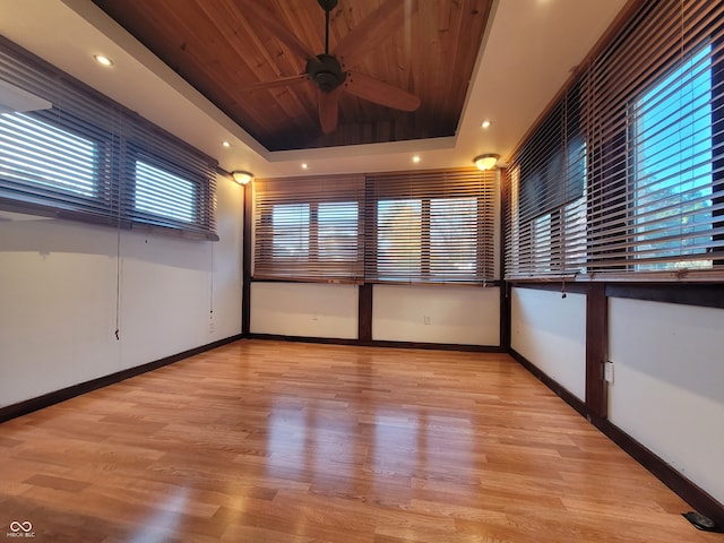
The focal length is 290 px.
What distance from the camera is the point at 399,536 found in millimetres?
1112

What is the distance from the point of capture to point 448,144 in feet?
10.6

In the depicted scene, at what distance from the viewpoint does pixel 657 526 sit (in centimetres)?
116

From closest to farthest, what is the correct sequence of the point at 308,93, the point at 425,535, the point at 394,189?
the point at 425,535 → the point at 308,93 → the point at 394,189

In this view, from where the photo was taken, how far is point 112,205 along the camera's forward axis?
99.4 inches

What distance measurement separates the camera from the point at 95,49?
1.91 meters

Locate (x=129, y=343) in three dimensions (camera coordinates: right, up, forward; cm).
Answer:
(-219, -68, 274)

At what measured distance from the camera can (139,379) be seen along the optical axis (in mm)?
2701

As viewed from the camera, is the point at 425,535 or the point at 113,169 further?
the point at 113,169

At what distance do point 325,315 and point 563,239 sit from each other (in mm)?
3022

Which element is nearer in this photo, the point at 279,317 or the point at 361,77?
the point at 361,77

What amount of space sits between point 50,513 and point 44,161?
7.23ft

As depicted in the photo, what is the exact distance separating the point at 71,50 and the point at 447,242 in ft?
12.4

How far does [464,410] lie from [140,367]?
3004mm

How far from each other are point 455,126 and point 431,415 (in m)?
3.21

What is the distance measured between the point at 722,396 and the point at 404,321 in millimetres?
2984

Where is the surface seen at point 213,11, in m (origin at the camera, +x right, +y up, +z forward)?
(-1.07, 1.87, 2.10)

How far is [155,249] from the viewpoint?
9.84 ft

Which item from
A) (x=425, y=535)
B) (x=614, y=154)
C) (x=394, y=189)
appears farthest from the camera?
(x=394, y=189)

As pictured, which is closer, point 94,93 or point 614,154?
point 614,154

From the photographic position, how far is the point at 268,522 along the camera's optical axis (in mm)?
1171

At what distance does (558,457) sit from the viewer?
161 centimetres

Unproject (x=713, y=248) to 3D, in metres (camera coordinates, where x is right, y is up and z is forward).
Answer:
(1.45, 0.10, 1.20)
